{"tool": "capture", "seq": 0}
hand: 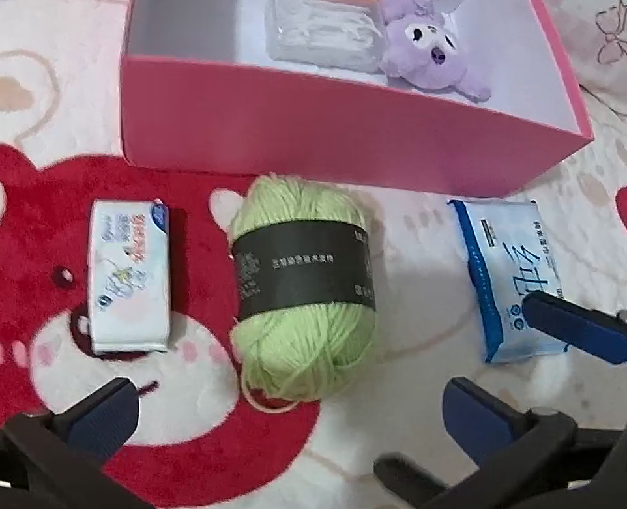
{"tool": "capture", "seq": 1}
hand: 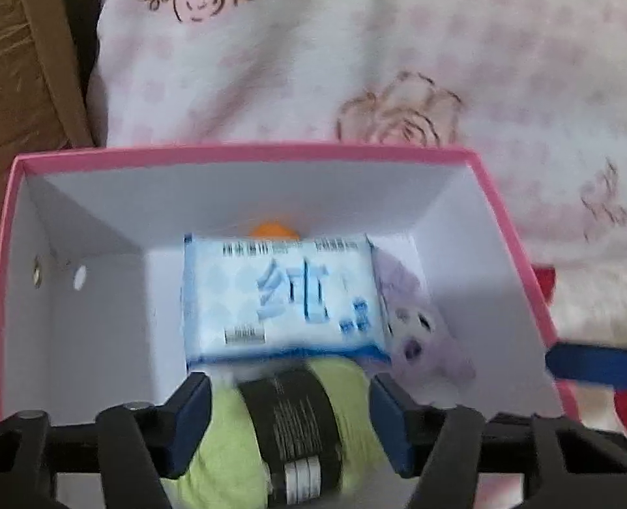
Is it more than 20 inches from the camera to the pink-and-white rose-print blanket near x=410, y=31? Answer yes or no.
no

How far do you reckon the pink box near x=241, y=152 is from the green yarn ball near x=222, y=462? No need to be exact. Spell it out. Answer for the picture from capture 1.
six inches

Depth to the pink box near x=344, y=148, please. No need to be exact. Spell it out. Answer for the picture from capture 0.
eleven inches

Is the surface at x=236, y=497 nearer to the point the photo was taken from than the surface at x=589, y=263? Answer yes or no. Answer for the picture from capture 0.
yes

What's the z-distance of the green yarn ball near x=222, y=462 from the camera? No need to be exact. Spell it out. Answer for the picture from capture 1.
eight inches

